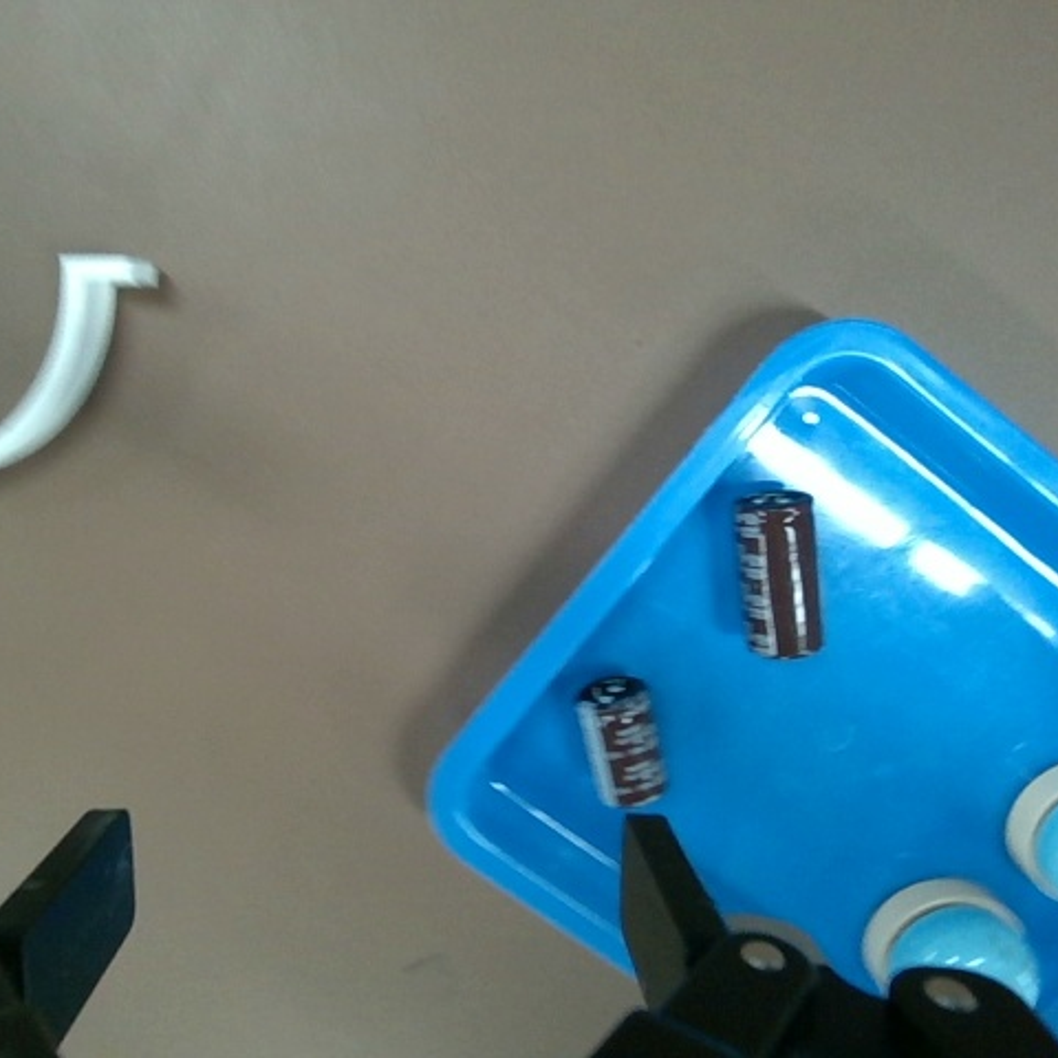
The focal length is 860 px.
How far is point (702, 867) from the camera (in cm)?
38.3
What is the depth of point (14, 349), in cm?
34.3
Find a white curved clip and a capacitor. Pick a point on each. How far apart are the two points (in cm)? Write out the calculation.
White curved clip: at (93, 276), depth ~ 31.3 cm
Capacitor: at (783, 622), depth ~ 32.7 cm
Difference across the image ~ 28.9 cm
Depth difference = 32.7 - 31.3 = 1.4 cm
Distance = sqrt(difference across the image**2 + depth difference**2) = sqrt(28.9**2 + 1.4**2) = 28.9 cm
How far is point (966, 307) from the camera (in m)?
0.327
